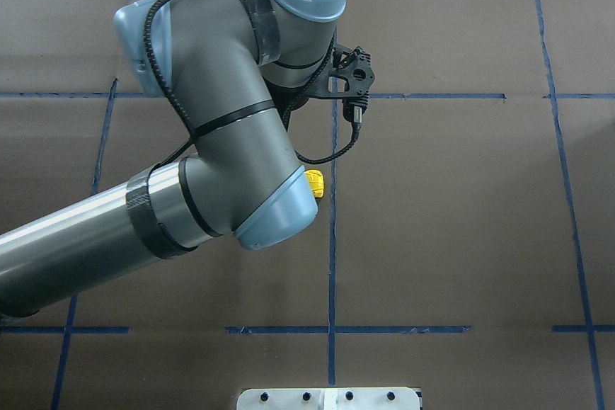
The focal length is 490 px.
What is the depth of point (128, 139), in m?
0.861
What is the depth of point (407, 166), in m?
0.853
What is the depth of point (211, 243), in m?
0.799
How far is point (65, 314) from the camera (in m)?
0.760
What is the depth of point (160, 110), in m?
0.888
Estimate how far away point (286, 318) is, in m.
0.762
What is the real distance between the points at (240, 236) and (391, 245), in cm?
43.6
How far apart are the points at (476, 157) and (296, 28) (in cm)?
52.4
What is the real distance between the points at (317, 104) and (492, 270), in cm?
40.8
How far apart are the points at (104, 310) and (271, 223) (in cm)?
51.6
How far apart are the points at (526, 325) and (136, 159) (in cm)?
69.2
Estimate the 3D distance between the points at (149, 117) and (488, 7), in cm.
67.5
